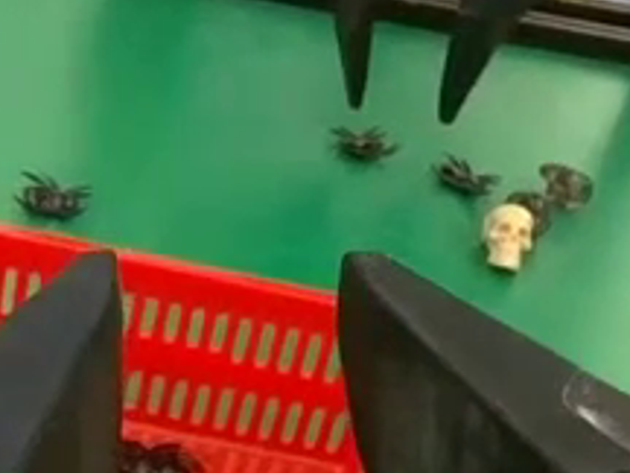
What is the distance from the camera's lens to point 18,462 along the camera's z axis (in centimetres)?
6.1

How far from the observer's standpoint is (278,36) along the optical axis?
1.886 ft

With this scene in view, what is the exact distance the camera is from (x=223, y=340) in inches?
11.36

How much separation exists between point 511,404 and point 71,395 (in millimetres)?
33

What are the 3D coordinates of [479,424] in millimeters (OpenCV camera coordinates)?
(12, 14, 76)

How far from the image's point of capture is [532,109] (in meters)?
0.58

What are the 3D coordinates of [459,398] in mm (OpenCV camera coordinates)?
(11, 12, 79)

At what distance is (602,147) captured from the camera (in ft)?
1.83

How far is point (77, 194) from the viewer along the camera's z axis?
0.38 meters

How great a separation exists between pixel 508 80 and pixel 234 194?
0.26 meters

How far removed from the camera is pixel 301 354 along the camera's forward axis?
29.0cm

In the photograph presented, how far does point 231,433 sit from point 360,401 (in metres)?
0.21

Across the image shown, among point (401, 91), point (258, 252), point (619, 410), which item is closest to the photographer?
point (619, 410)

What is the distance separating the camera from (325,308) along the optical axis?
0.29 m

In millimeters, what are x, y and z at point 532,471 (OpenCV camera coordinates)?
(14, 15, 69)

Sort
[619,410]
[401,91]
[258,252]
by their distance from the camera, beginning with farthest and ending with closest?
[401,91], [258,252], [619,410]

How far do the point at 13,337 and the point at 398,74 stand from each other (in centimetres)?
51.0

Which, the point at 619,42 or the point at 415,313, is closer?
the point at 415,313

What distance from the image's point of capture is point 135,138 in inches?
17.17

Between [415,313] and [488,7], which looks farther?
[488,7]

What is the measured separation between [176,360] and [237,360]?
18 mm

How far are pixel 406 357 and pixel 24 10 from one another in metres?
0.48
